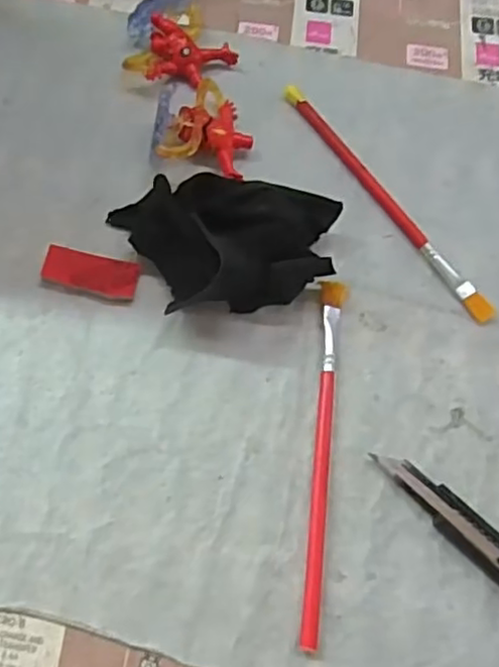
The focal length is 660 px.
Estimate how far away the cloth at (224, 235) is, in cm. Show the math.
Opposite edges: (107, 216), (339, 216)
Physical span across the view: about 10.5 cm
Apparent span = 339 - 107 = 232 px
Distance from the camera = focal length * physical span / apparent span = 660 * 10.5 / 232 = 29.9 cm
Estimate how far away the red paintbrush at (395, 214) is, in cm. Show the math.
Opposite edges: (285, 91), (491, 321)
Physical span across the view: about 15.2 cm
Apparent span = sqrt((491 - 285)^2 + (321 - 91)^2) = 309 px
Distance from the camera = focal length * physical span / apparent span = 660 * 15.2 / 309 = 32.5 cm
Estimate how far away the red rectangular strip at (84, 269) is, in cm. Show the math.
Opposite edges: (43, 263), (137, 283)
Physical span across the view: about 4.5 cm
Apparent span = sqrt((137 - 43)^2 + (283 - 263)^2) = 96 px
Distance from the camera = focal length * physical span / apparent span = 660 * 4.5 / 96 = 30.9 cm
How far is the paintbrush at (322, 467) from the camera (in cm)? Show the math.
Opposite edges: (334, 283), (311, 653)
Physical span across the view: about 15.5 cm
Apparent span = sqrt((334 - 311)^2 + (653 - 283)^2) = 371 px
Distance from the camera = focal length * physical span / apparent span = 660 * 15.5 / 371 = 27.6 cm
